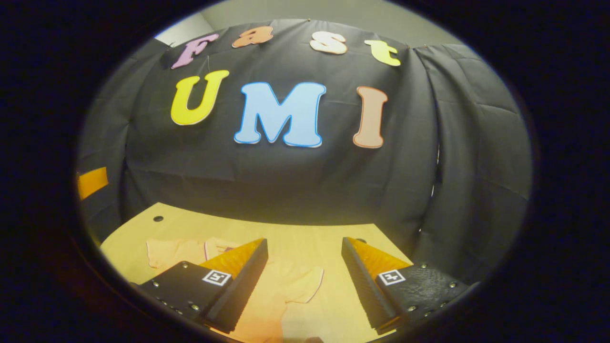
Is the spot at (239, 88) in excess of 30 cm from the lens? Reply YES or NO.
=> YES.
